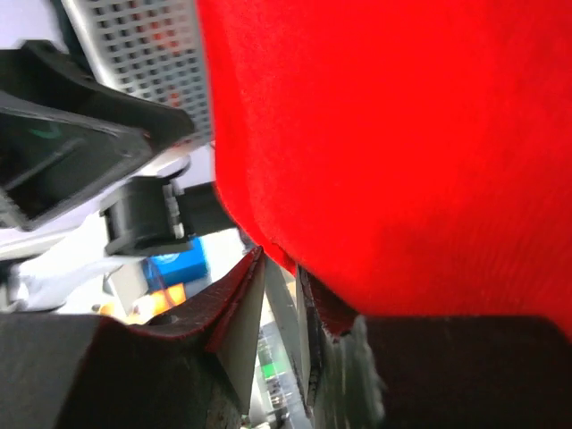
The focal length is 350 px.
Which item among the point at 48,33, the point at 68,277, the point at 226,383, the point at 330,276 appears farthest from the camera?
the point at 68,277

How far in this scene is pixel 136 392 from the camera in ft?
0.15

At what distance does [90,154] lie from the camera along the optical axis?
0.18 m

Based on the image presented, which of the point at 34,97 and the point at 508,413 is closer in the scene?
the point at 508,413

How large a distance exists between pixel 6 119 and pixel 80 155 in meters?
0.04

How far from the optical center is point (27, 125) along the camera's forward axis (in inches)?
6.84

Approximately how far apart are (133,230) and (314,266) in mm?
302

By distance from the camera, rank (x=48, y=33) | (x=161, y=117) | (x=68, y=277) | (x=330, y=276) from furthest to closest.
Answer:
1. (x=68, y=277)
2. (x=48, y=33)
3. (x=161, y=117)
4. (x=330, y=276)

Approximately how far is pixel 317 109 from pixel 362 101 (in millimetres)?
19

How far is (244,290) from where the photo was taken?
0.11 metres

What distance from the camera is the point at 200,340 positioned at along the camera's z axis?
0.212 feet

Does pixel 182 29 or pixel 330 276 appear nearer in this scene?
pixel 330 276

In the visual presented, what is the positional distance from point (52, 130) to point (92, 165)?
0.081 feet

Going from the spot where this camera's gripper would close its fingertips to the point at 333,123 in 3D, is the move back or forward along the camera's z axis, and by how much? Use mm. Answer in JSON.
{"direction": "back", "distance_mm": 46}

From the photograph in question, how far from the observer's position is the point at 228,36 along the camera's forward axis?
136 millimetres

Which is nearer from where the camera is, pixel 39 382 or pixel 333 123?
pixel 39 382

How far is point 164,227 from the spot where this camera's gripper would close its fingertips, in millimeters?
266

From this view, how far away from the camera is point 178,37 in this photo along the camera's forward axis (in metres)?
0.34

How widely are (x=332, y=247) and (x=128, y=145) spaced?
0.393 ft

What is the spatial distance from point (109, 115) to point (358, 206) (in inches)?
7.42

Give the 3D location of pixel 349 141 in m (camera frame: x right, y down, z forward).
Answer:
(0.016, -0.020, 0.099)

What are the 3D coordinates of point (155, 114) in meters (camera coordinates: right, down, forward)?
(-0.084, -0.060, 0.213)

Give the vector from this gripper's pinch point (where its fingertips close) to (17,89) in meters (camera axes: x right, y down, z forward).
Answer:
(-0.164, -0.094, 0.064)

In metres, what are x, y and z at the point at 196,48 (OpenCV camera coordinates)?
(-0.100, -0.169, 0.358)

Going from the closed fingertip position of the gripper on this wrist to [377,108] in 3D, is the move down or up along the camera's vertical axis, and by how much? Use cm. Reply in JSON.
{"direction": "up", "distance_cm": 4.5}

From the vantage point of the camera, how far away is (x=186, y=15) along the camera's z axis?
33.3 centimetres

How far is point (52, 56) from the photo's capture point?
224 millimetres
